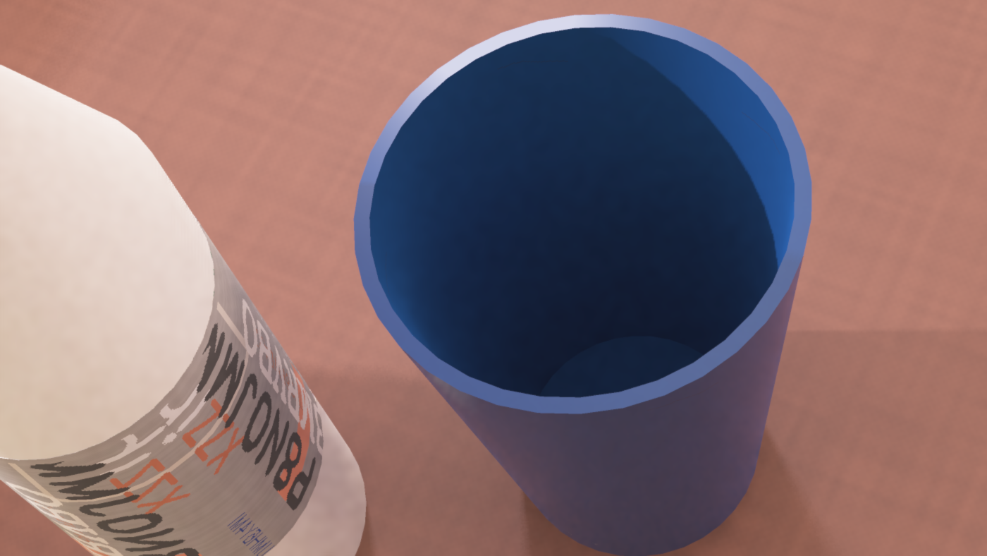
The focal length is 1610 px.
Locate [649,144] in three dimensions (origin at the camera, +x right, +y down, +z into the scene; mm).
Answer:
(32, -28, 334)

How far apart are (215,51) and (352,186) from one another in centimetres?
6.6

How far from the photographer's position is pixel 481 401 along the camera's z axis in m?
0.28

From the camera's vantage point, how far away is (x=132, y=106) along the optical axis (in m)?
0.46

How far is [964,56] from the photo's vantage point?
0.42 metres

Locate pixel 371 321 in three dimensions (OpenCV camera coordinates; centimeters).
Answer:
(-3.1, 1.1, 41.7)

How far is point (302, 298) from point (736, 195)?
141mm

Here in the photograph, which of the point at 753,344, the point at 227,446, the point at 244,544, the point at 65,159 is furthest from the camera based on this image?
the point at 244,544

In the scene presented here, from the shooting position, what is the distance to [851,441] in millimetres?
380

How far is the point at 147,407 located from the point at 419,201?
69 millimetres

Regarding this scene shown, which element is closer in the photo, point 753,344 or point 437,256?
point 753,344

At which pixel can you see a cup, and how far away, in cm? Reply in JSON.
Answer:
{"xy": [595, 265], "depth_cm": 37.3}

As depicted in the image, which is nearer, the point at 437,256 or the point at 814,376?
the point at 437,256

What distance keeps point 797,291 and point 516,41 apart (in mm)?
125

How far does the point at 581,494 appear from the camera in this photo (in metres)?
0.33

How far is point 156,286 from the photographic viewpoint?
10.62 inches

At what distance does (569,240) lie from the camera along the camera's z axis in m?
0.36

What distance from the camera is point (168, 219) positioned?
0.899 feet
